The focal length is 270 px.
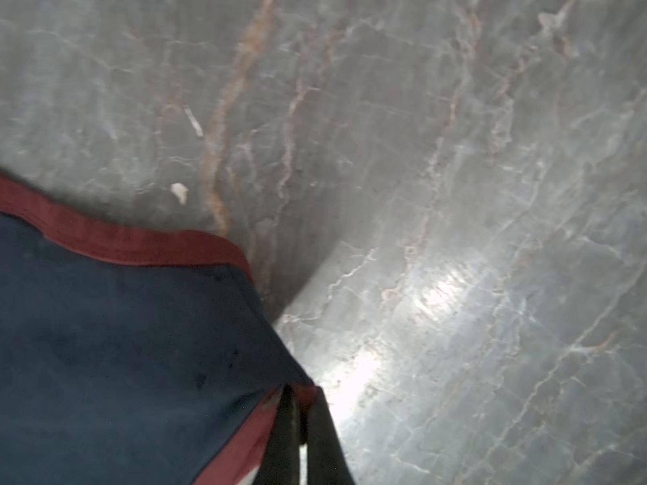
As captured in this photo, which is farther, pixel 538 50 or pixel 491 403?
pixel 491 403

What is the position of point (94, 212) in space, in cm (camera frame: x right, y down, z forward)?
(-12.6, -1.5, 14.1)

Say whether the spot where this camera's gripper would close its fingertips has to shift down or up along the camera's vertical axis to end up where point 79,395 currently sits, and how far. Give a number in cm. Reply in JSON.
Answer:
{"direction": "down", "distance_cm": 3.2}

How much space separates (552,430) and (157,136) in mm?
248

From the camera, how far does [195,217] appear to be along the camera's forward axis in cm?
13.9

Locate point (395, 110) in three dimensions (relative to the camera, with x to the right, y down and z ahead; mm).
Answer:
(32, -56, 125)

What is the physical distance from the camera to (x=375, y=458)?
6.23 inches

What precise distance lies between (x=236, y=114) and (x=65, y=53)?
0.305 ft

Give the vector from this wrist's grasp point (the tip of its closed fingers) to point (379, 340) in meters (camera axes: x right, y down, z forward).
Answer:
(0.036, -0.002, 0.051)

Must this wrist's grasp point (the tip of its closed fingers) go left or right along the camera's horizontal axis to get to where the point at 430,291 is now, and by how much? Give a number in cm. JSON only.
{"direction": "right", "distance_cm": 6.0}

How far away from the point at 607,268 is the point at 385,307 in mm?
101

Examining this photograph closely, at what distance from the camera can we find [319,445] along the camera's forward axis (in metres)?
0.065

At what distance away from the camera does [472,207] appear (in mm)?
131

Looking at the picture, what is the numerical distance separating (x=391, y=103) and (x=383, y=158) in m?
0.022

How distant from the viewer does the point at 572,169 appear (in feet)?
0.415

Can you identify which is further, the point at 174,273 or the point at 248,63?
the point at 174,273

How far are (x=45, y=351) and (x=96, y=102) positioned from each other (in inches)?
5.35

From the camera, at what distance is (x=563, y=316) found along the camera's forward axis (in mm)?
138

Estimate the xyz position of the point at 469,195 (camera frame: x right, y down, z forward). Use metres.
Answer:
(0.067, -0.021, 0.130)

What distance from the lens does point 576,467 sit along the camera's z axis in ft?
0.496

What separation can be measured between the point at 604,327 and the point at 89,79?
0.276 metres

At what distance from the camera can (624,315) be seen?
0.136 m

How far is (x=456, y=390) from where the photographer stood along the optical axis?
148mm

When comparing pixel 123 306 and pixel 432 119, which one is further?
pixel 123 306

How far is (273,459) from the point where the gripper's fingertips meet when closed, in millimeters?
33
